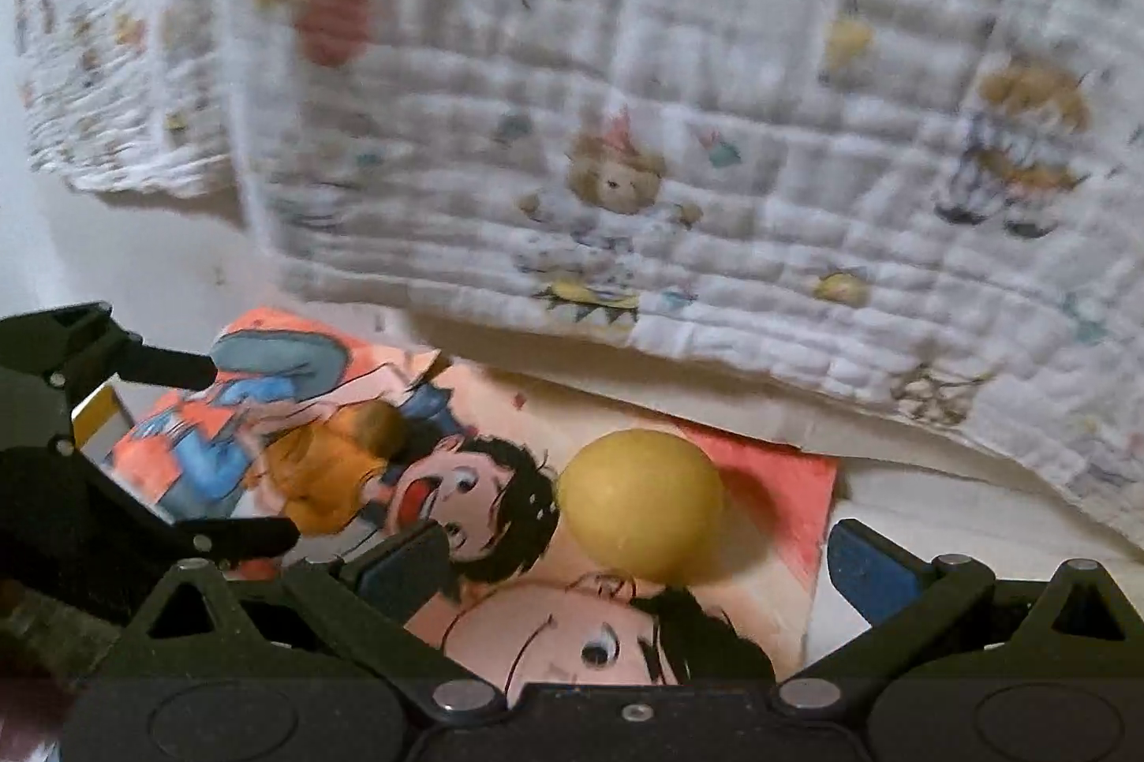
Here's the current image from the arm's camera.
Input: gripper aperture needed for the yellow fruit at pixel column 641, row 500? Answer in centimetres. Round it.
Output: 6 cm
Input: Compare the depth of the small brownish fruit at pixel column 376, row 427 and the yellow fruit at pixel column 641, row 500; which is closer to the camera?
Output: the yellow fruit
